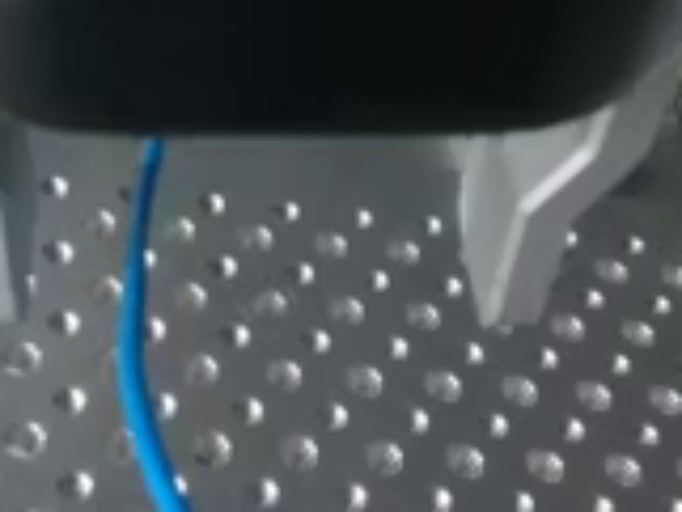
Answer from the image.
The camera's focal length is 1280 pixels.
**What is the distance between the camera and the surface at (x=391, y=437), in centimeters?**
Approximately 29.1 cm.

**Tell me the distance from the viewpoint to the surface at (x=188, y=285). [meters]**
Approximately 0.298 m.

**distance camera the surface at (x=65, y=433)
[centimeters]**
Approximately 26.0 cm.

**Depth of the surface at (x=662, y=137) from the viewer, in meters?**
Approximately 0.402 m.

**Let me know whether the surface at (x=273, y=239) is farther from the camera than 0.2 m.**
Yes.

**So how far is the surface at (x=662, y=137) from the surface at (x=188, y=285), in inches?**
Approximately 6.8 in.

